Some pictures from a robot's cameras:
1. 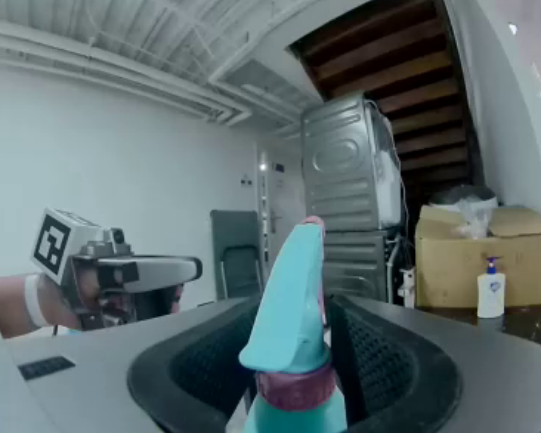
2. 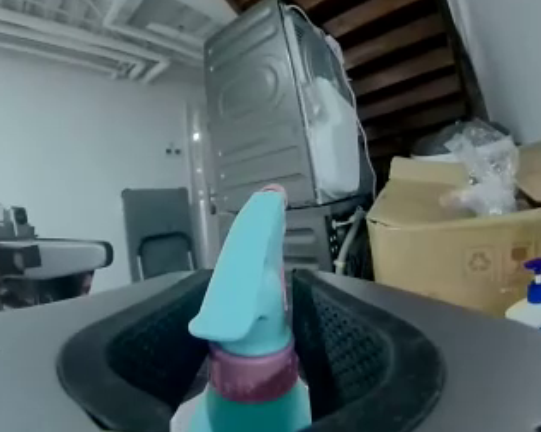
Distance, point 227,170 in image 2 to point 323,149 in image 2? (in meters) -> 0.41 m
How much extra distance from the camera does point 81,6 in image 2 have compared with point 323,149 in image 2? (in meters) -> 0.46 m
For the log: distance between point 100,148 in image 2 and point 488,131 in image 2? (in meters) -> 2.38 m
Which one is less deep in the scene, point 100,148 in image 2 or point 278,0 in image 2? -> Point 278,0 in image 2
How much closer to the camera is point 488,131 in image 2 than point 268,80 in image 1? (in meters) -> 1.79 m
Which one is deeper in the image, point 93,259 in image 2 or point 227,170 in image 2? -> Point 227,170 in image 2
